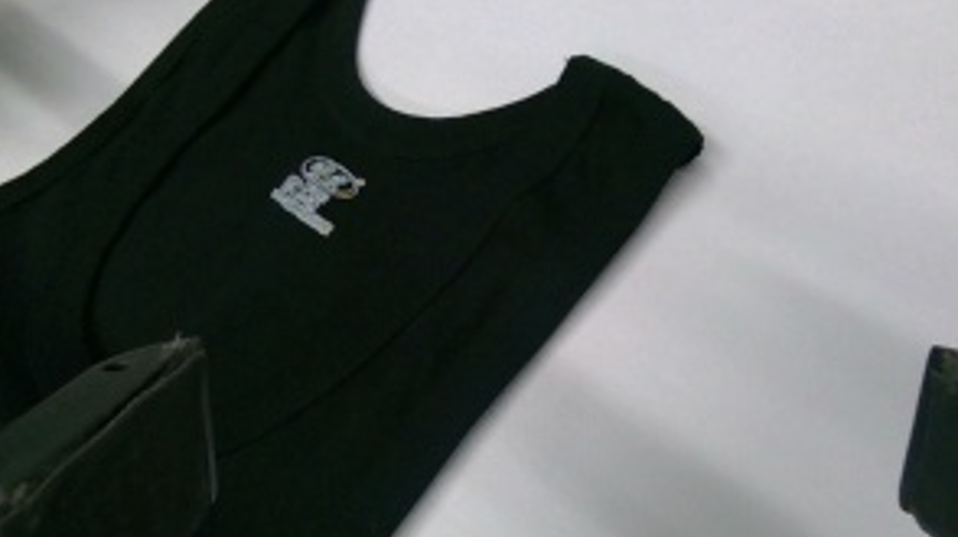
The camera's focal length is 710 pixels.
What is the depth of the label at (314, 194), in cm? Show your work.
Real size ~ 2.3 cm
Edges: (297, 219), (337, 163)
Size in the image = sqrt((337 - 297)**2 + (219 - 163)**2) = 69 px
Distance = focal length * real size / size in the image = 710 * 2.3 / 69 = 23.7 cm
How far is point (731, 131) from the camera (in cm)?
20.4
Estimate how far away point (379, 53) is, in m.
0.255
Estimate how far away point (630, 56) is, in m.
0.226
